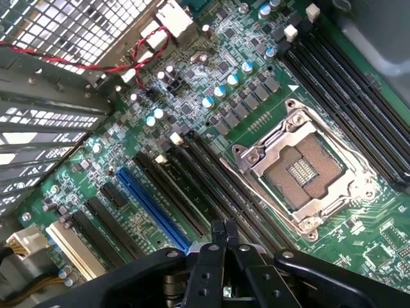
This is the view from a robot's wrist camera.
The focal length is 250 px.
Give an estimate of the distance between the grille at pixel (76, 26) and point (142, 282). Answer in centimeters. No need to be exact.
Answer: 14 centimeters
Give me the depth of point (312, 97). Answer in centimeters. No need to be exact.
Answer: 20 centimeters
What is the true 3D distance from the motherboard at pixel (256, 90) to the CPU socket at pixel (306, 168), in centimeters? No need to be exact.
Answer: 7 centimeters
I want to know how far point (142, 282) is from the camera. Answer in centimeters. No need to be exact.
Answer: 9 centimeters
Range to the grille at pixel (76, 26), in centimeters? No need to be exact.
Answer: 14 centimeters
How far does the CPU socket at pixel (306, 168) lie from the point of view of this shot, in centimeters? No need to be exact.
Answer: 20 centimeters
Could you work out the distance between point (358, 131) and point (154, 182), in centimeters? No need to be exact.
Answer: 17 centimeters
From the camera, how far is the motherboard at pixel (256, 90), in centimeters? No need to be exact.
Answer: 20 centimeters
